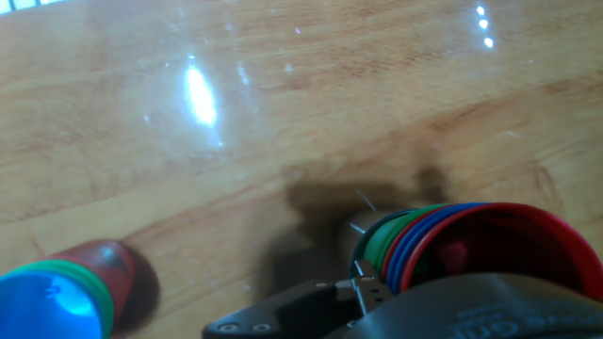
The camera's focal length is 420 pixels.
Between the point at (170, 109) and the point at (370, 177), what's the distance? (in cm)

~19.2 cm

How far does the camera sit from the point at (70, 258)? (in cm)

~28.1 cm

Camera distance of the point at (212, 102)? (in cm)

~37.6 cm

What's the z-distance of the point at (37, 282) from the camera? (in cm)

~31.5 cm

Determine whether the point at (370, 177) is located at a distance greater than 77 cm from the camera. (yes/no)

no

What's the distance from my viewpoint to the point at (170, 109)? (in cm)

~37.1 cm

